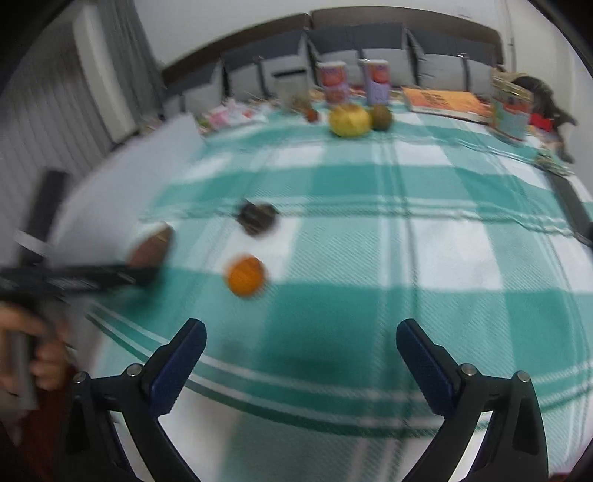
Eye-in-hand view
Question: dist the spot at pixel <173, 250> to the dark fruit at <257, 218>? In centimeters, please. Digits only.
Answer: 11.2

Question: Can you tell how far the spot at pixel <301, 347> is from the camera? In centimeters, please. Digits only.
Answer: 13.5

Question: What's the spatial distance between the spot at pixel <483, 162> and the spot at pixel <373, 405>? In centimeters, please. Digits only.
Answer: 32.6

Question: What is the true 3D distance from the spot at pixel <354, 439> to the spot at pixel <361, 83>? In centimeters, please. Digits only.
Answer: 138.1

